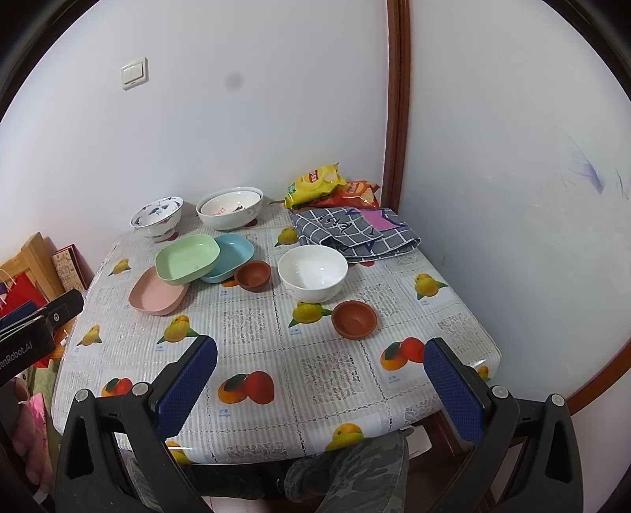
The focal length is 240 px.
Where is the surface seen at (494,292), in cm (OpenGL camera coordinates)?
(40.7, -5.5, -46.2)

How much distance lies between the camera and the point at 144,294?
0.432m

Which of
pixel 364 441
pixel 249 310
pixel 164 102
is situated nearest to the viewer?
pixel 364 441

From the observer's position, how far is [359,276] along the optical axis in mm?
488

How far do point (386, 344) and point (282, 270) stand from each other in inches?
8.57

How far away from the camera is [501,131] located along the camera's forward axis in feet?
1.105

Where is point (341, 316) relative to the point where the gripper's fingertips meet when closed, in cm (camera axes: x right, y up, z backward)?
(3.3, -4.0, -25.9)

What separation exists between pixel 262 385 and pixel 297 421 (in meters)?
0.073

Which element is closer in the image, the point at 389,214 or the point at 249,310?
the point at 249,310

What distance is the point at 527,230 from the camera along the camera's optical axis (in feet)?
1.134

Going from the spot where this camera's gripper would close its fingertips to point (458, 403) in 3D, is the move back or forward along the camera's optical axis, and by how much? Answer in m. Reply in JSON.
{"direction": "back", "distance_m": 0.059}

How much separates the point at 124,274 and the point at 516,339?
965 millimetres

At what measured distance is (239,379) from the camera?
1.038ft

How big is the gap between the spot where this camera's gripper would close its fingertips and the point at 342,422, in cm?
22.0

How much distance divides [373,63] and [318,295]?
72.7 centimetres

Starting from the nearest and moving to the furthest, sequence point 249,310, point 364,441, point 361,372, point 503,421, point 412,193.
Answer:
point 503,421
point 364,441
point 361,372
point 249,310
point 412,193

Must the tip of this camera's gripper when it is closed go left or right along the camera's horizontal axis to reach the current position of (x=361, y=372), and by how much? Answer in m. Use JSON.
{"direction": "right", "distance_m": 0.058}

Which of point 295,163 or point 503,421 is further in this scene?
point 295,163

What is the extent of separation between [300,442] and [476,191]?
60.1cm

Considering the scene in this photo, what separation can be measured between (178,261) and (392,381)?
47.8cm

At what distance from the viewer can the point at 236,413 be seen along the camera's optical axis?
0.903 feet

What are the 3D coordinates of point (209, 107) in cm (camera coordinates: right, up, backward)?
(-32.1, 46.4, -53.3)

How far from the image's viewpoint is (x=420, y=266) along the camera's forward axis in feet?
1.666

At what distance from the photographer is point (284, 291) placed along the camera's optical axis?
0.457m

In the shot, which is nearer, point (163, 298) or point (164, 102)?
point (163, 298)

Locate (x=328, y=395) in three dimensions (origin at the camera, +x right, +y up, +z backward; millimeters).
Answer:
(11, -174, -302)

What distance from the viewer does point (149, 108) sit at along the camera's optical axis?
462 mm
